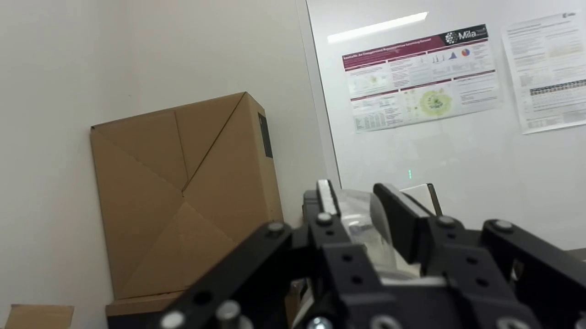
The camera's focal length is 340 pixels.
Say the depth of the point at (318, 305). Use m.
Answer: 0.090 m
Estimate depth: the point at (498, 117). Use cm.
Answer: 235.7 cm
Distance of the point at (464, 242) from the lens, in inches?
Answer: 4.3 in
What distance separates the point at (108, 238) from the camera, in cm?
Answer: 101.2 cm
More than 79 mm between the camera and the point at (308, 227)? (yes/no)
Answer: yes
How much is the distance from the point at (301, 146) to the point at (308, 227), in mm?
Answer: 1047 mm
